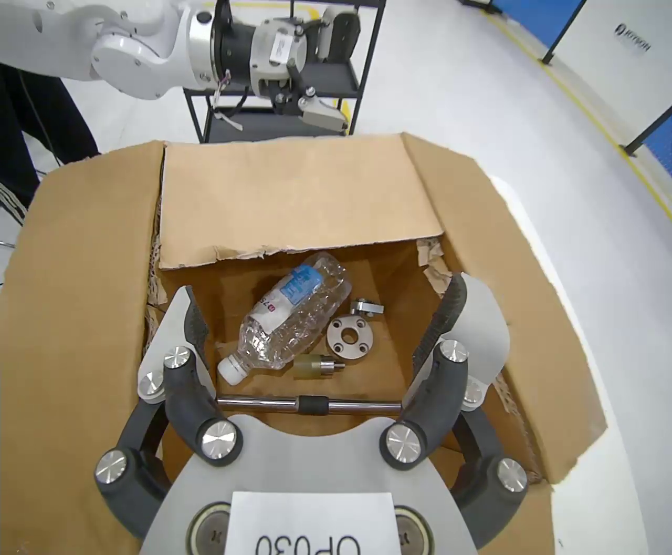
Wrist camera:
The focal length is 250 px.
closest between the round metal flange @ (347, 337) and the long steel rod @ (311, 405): the long steel rod
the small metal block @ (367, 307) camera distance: 325 mm
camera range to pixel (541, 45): 2252 mm
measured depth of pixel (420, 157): 245 mm
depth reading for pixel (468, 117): 1638 mm
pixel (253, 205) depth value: 214 mm
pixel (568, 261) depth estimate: 1194 mm
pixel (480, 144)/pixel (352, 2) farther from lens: pixel (480, 144)
